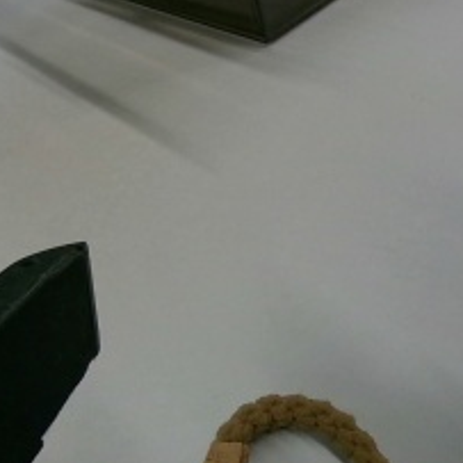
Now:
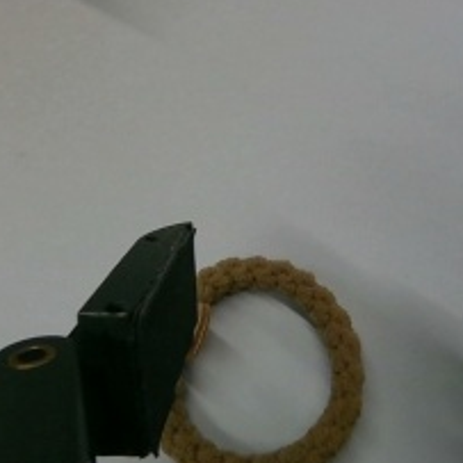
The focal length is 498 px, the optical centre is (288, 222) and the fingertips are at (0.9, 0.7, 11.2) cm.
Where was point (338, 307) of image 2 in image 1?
[379, 455]
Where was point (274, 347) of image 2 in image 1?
out of view
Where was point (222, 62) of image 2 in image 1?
[270, 195]
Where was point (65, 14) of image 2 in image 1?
[130, 147]
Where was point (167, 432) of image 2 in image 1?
out of view
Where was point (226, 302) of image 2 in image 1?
[266, 441]
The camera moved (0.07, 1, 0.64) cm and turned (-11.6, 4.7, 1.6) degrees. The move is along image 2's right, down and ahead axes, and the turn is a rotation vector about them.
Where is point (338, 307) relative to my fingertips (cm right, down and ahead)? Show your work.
In image 1: (379, 455)
Lens distortion: small
Without the rotation = (379, 455) rotated by (11.6, -4.7, -1.6) degrees = (337, 338)
Shift in y = 338 − 307 = 31 px
Pixels from centre = 338 − 222 = 116 px
Depth = (focal length × move down − pixels from centre × move ahead) ÷ shift = (498 × 1 − 116 × 0.64) ÷ 31 = (498 − 74.24) ÷ 31 = 423.76 ÷ 31 = 13.7 cm
Right of the camera = (x − centre x) × depth ÷ focal length = (338 − 288) × 13.7 ÷ 498 = 1.4 cm
Down from the camera = (y − centre y) × depth ÷ focal length = (307 − 222) × 13.7 ÷ 498 = 2.3 cm
From the fingertips = (right, down, depth) − fingertips = (1.4, 2.3, 13.7) − (0.9, 0.7, 11.2) = (0.5, 1.6, 2.5) cm
Would closing now pinch that exact spot? no
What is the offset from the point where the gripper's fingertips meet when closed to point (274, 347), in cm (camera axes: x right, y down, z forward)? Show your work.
In image 1: out of view, so can't triangulate
Depth ≈ 13.2 cm
Right of the camera = (x − centre x) × depth ÷ focal length = (274 − 288) × 13.2 ÷ 498 = -0.4 cm
Down from the camera = (y − centre y) × depth ÷ focal length = (347 − 222) × 13.2 ÷ 498 = 3.3 cm
From the fingertips = (right, down, depth) − fingertips = (-0.4, 3.3, 13.2) − (0.9, 0.7, 11.2) = (-1.3, 2.6, 2.0) cm
Would closing now pinch that exact spot? no
